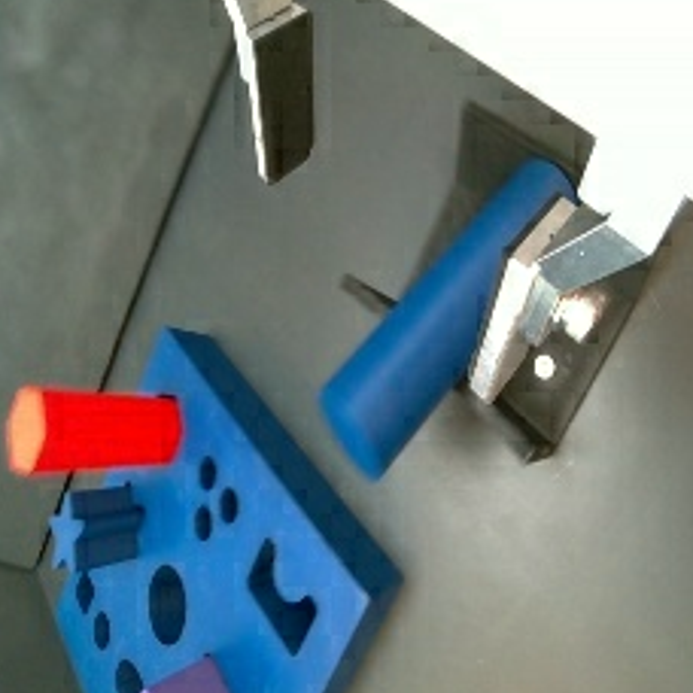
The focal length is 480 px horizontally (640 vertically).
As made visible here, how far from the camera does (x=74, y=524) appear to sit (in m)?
0.331

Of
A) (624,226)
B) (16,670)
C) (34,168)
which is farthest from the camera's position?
(16,670)

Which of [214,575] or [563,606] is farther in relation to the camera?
[214,575]

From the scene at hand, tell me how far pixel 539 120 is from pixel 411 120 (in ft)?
0.286

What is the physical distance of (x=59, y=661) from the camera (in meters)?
0.476

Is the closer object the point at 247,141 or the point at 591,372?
the point at 591,372

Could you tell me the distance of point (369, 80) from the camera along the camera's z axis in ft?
1.174

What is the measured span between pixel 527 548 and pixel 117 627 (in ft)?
1.032

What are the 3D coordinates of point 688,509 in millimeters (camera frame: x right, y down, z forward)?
(171, 61, 236)

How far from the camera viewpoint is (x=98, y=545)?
0.344m

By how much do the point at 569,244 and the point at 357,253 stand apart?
0.254 meters

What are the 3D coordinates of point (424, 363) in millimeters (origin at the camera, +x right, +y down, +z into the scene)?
(34, 5, 208)

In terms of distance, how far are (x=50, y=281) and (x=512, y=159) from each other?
0.422 metres

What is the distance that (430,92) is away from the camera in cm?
33.1

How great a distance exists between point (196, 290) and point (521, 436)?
12.47 inches

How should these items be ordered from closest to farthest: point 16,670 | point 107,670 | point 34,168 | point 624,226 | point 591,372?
point 624,226, point 591,372, point 107,670, point 34,168, point 16,670

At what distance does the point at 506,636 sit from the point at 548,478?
7.3 centimetres

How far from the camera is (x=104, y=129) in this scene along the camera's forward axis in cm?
42.7

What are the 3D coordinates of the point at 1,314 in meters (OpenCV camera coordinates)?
(-0.330, -0.023, 0.451)

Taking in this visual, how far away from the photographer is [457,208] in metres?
0.306

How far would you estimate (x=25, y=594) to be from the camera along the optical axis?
1.651 feet

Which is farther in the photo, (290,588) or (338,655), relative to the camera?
(290,588)

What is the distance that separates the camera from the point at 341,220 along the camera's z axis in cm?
36.0
